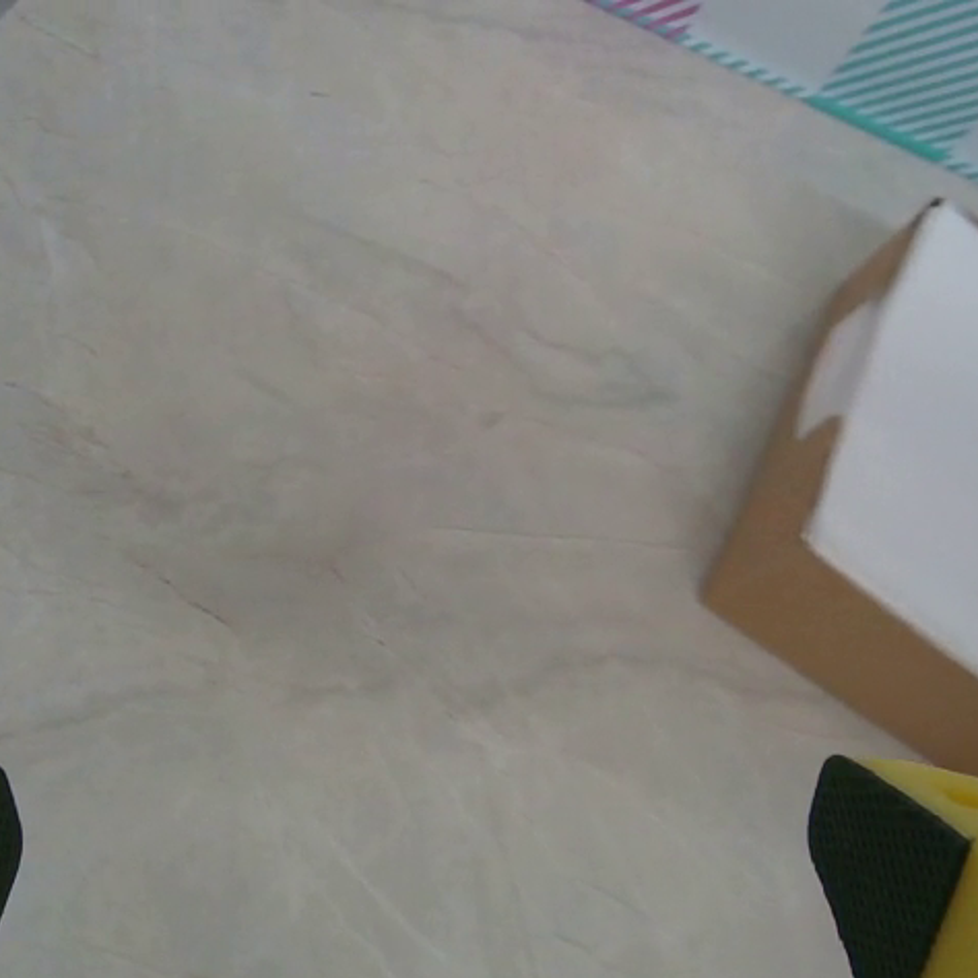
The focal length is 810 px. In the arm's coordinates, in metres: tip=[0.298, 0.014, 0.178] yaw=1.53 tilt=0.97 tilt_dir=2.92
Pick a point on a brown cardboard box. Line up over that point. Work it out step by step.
Brown cardboard box: pixel (770, 587)
Going straight down, the gripper lands at: (267, 876)
Offset right in the image ≈ 0.158 m
Offset up in the image ≈ 0.087 m
Image right, in the arm's axes = (cos(yaw), sin(yaw)) = (cos(1.53), sin(1.53)) = (0.041, 0.999)
Image up, in the arm's axes = (-sin(yaw), cos(yaw)) = (-0.999, 0.041)
Move = offset right * image right + offset up * image up = 0.158 * (0.041, 0.999) + 0.087 * (-0.999, 0.041) = (-0.080, 0.161) m
Target = tip + move = (0.298, 0.014) + (-0.080, 0.161) = (0.218, 0.175) m
Length of the move = sqrt((-0.080)^2 + 0.161^2) = 0.180 m
Lined up before the move (within 0.02 m)? 0.180 >= 0.02, so no
